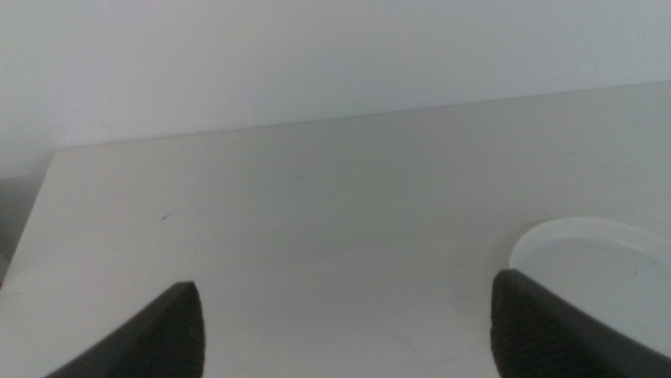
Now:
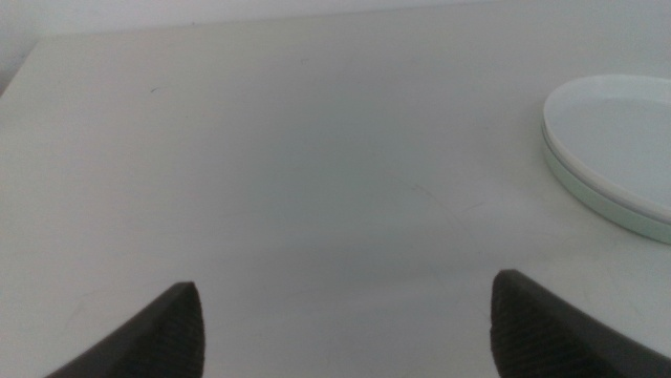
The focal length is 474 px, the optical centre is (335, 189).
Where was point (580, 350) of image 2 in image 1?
on the gripper
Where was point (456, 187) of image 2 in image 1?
[436, 334]
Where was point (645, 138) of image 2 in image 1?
[606, 274]
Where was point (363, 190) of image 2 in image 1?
[353, 338]
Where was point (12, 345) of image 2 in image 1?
out of view
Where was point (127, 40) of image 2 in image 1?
[136, 151]
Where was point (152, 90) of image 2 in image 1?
[161, 216]
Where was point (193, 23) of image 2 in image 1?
[197, 130]
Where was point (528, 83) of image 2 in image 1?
[505, 202]
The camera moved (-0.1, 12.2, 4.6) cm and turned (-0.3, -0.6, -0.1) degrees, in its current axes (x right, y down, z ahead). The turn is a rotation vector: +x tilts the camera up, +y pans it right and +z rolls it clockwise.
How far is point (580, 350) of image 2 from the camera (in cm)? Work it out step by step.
Same point in image 1: it moves with the camera, so can't triangulate
Estimated depth: about 8.0 cm
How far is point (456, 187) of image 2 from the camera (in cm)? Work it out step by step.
Same point in image 1: (436, 334)
Lens distortion: small
Corrected for the turn = (436, 334) rotated by (0.3, 0.6, 0.1) degrees = (441, 332)
Shift in y = 332 - 187 = 145 px
Pixels from centre = 332 - 189 = 143 px
Depth = (focal length * move down - pixels from centre * move ahead) / shift = (474 * 12.2 - 143 * 4.6) / 145 = (5782.8 - 657.8) / 145 = 5125 / 145 = 35.3 cm
